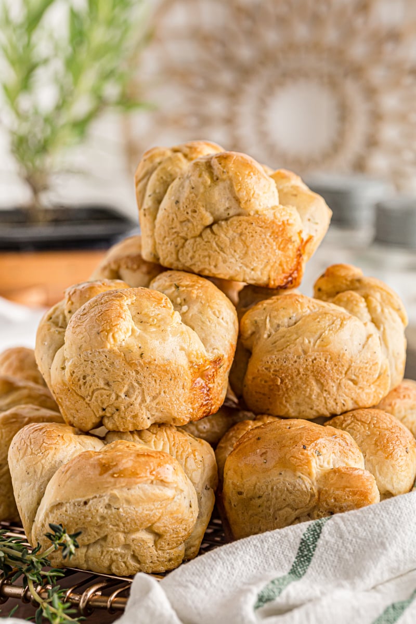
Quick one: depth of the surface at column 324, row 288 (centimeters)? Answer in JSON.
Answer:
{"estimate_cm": 47.4}
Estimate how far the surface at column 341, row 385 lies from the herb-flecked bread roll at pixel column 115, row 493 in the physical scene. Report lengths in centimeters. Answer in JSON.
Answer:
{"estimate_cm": 10.8}
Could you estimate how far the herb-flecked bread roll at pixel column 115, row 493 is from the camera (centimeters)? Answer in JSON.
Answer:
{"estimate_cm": 36.5}
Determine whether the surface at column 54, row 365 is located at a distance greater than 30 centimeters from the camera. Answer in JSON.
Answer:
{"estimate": true}
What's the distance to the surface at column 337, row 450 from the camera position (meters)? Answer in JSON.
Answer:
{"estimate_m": 0.394}
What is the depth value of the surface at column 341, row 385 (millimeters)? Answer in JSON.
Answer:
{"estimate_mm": 422}
